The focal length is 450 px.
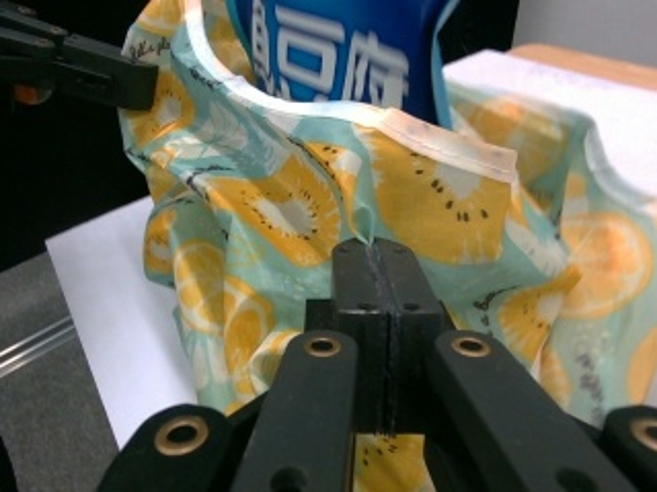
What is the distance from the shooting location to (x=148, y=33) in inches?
8.14

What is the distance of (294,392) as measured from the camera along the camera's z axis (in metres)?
0.06

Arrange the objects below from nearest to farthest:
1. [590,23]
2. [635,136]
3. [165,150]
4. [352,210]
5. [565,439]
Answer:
[565,439] → [352,210] → [165,150] → [635,136] → [590,23]

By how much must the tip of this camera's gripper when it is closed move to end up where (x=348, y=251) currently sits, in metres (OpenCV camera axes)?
(-0.004, -0.005, 0.004)

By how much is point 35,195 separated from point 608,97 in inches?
48.99

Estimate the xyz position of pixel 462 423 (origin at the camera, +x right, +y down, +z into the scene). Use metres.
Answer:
(0.018, 0.024, 0.061)

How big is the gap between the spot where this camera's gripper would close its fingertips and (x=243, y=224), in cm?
6.1

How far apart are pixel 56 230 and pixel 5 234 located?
4.56 inches

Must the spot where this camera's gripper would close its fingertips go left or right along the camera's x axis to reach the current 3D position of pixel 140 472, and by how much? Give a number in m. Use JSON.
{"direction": "left", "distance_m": 0.030}

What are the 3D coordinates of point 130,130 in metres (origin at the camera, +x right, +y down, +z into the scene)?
(-0.098, -0.057, 0.219)

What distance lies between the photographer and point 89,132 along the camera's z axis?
3.733ft

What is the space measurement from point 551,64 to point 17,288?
1451 mm

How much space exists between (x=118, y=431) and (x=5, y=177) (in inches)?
44.20

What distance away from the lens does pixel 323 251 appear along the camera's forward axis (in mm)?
144

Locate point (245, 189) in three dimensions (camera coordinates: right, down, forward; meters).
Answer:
(-0.031, -0.021, 0.164)

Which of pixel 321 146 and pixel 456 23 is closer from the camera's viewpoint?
pixel 321 146

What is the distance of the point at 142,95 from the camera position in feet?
0.69

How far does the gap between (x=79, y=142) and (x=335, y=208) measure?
3.977 ft

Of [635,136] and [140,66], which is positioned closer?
[140,66]

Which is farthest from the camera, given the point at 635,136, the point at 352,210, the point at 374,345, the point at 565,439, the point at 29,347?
the point at 29,347

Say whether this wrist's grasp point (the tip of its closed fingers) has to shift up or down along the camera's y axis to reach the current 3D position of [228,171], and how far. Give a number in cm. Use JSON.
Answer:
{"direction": "up", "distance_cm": 3.5}

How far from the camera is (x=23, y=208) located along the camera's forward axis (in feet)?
3.72

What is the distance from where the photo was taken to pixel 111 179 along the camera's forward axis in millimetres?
1235

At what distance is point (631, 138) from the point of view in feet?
1.14

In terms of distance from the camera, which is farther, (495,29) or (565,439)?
(495,29)

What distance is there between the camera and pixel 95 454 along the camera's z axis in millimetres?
905
